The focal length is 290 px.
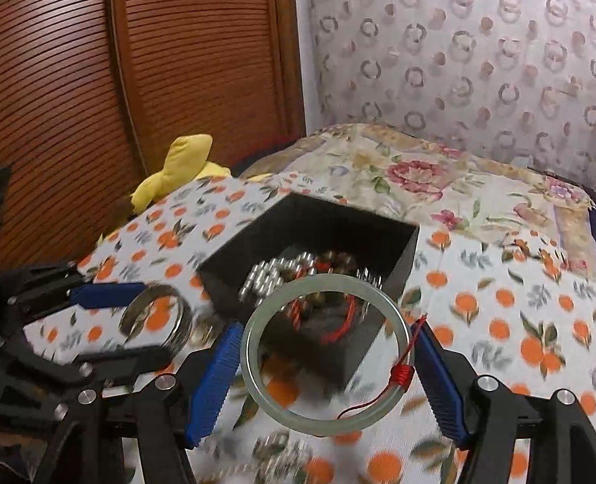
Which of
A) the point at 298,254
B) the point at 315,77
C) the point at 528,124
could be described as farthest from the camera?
the point at 315,77

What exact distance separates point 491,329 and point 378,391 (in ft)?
0.361

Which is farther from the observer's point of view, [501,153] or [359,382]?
[501,153]

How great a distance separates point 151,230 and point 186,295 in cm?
15.8

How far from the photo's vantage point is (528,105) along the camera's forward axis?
124.6cm

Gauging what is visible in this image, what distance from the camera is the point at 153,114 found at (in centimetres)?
76.8

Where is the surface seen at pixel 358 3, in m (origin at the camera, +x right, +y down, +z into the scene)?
(0.364, -1.670, 1.481)

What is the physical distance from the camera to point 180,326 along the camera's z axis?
151mm

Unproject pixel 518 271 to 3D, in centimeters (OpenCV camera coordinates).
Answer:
(22.3, 2.9, 23.2)

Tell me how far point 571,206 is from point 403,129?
136.4cm

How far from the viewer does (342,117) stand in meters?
2.117

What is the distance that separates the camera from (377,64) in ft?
5.603

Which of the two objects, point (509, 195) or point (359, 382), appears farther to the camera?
point (509, 195)

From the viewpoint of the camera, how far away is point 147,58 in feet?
2.191

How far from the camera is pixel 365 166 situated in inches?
42.35

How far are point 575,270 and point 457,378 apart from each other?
809 mm

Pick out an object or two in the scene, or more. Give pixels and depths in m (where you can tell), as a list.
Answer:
- cuff (177,320)
- pale green jade bangle (281,398)
- pearl necklace (276,462)
- box (253,245): 0.256 m

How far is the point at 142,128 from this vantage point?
75.2 centimetres
